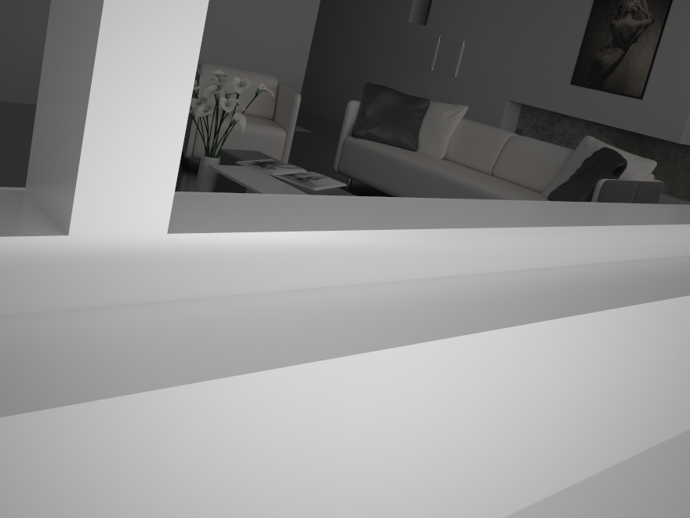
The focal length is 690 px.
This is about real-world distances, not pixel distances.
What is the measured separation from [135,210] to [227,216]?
124 millimetres

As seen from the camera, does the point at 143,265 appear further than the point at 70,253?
Yes

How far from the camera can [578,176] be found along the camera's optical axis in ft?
14.6

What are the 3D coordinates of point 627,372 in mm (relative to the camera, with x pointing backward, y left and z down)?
(-2128, -838, 331)

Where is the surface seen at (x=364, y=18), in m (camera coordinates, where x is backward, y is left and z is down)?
(-8.78, -0.26, -3.15)

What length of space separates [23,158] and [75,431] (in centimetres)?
366

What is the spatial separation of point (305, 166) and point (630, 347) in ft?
13.4

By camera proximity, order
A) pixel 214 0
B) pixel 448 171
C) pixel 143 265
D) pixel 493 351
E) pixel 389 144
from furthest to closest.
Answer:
pixel 214 0 → pixel 389 144 → pixel 448 171 → pixel 493 351 → pixel 143 265

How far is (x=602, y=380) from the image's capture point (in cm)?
203

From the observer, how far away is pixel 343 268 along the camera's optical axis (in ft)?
2.33

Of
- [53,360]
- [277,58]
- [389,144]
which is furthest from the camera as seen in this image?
[277,58]

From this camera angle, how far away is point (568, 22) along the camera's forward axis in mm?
6653

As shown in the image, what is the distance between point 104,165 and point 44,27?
19.5 feet

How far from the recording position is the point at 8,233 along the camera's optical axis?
48cm

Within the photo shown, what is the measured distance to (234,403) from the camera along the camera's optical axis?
113 cm

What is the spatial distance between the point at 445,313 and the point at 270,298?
18cm

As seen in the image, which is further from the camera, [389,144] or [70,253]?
[389,144]

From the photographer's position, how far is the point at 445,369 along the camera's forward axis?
149cm

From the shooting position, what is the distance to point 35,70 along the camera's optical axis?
5.71 meters

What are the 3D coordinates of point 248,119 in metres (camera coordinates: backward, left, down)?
(-5.11, 0.73, -1.05)

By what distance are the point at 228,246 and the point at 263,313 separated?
0.07 metres

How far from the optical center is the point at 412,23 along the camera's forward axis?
8.25 m

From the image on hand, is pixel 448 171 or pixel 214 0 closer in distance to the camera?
pixel 448 171
